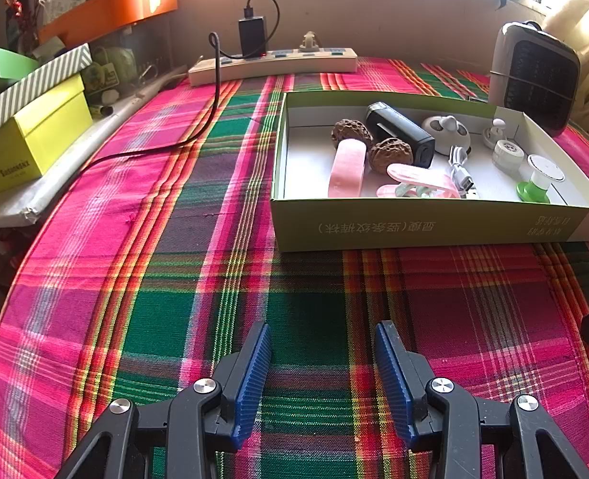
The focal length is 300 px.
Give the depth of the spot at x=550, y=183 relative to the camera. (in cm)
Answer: 14.8 centimetres
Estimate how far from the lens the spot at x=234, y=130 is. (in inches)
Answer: 10.2 inches
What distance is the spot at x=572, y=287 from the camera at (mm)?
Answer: 121 millimetres
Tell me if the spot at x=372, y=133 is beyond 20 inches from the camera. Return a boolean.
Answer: false
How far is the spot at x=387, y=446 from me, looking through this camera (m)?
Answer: 0.089 metres
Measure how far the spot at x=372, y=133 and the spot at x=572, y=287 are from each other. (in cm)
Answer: 18.8 centimetres
